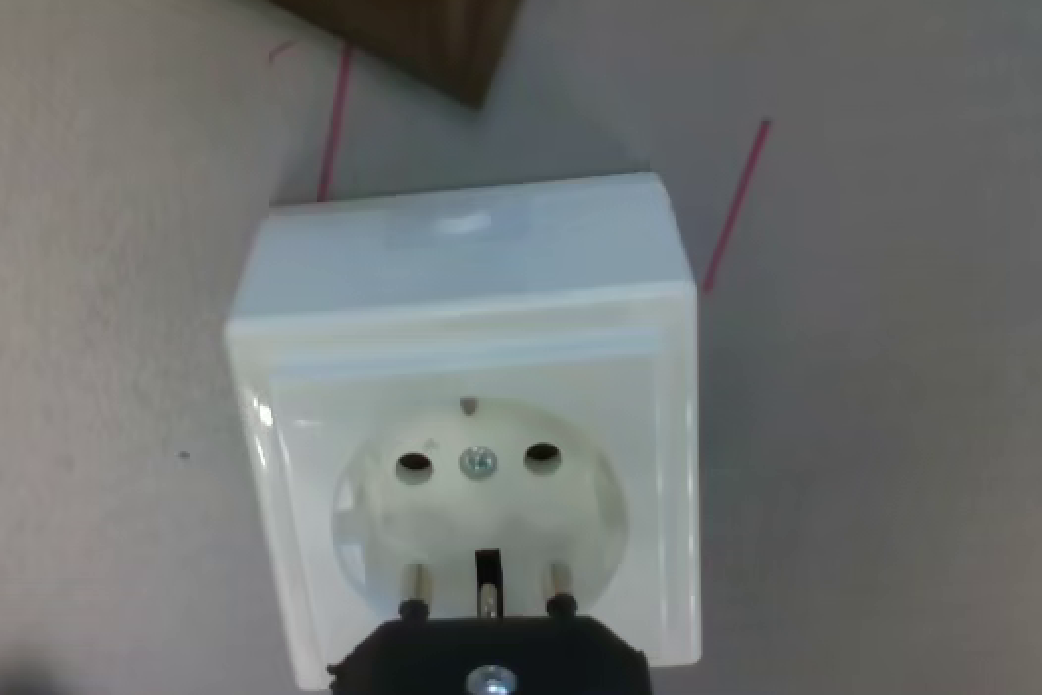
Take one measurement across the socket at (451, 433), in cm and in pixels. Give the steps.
Real size: about 5.8 cm
Endpoints: (249, 447), (696, 417)
Apparent size = sqrt((696 - 249)^2 + (447 - 417)^2) = 448 px
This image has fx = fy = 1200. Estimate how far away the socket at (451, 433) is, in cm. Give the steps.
Depth = focal length * real size / apparent size = 1200 * 5.8 / 448 = 15.5 cm
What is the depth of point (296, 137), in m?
0.190
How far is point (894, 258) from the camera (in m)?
0.198
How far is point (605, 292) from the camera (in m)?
0.150
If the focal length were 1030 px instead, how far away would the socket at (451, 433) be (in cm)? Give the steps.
Depth = focal length * real size / apparent size = 1030 * 5.8 / 448 = 13.3 cm
